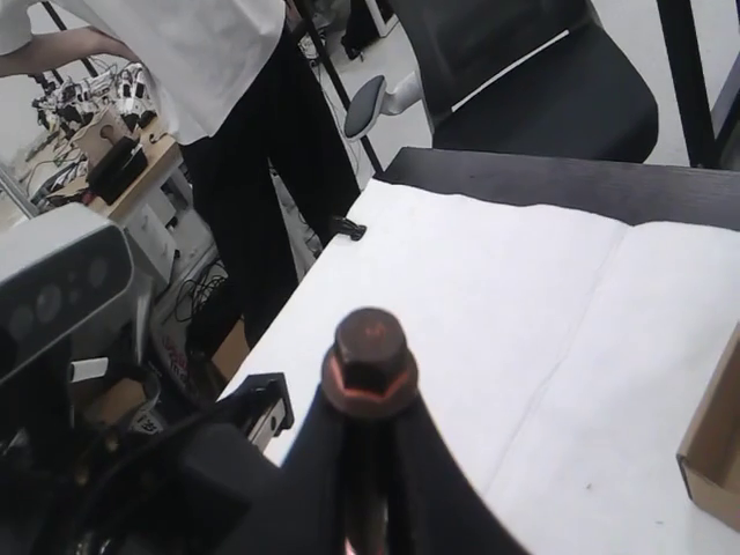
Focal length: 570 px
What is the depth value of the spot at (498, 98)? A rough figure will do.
48 inches.

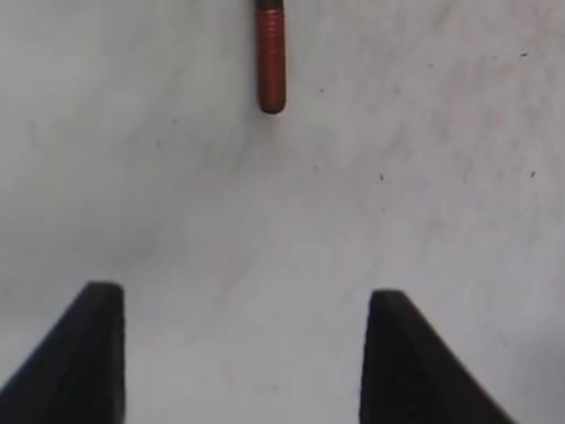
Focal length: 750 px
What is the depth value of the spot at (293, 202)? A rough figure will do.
9 inches.

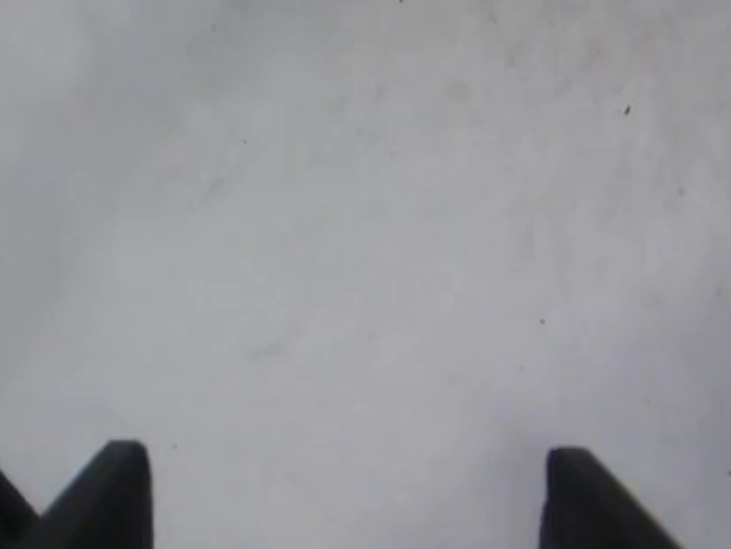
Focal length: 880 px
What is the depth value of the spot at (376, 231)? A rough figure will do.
11 inches.

